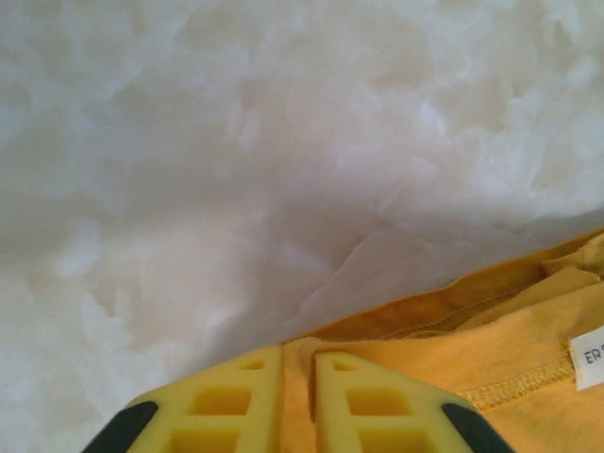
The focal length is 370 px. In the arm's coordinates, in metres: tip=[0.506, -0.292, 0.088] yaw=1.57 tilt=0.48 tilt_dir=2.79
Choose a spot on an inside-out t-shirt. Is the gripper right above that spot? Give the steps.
Inside-out t-shirt: at (491, 350)
Where the gripper would land: (271, 309)
Gap right in the image ≈ 0.075 m
Gap up in the image ≈ -0.009 m
Image right, in the arm's axes = (cos(yaw), sin(yaw)) = (cos(1.57), sin(1.57)) = (0.001, 1.000)
Image up, in the arm's axes = (-sin(yaw), cos(yaw)) = (-1.000, 0.001)
Move = gap right * image right + gap up * image up = 0.075 * (0.001, 1.000) + (-0.009) * (-1.000, 0.001) = (0.009, 0.075) m
New position = tip + move = (0.506, -0.292) + (0.009, 0.075) = (0.515, -0.217) m
Distance to move = sqrt(0.009^2 + 0.075^2) = 0.076 m
Lined up (within 0.02 m)? 0.076 >= 0.02, so no
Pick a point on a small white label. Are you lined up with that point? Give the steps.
Small white label: at (590, 357)
Where the gripper would land: (271, 309)
Gap right in the image ≈ 0.108 m
Gap up in the image ≈ -0.011 m
Image right, in the arm's axes = (cos(yaw), sin(yaw)) = (cos(1.57), sin(1.57)) = (0.001, 1.000)
Image up, in the arm's axes = (-sin(yaw), cos(yaw)) = (-1.000, 0.001)
Move = gap right * image right + gap up * image up = 0.108 * (0.001, 1.000) + (-0.011) * (-1.000, 0.001) = (0.011, 0.108) m
New position = tip + move = (0.506, -0.292) + (0.011, 0.108) = (0.517, -0.184) m
Distance to move = sqrt(0.011^2 + 0.108^2) = 0.109 m
Lined up (within 0.02 m)? 0.109 >= 0.02, so no
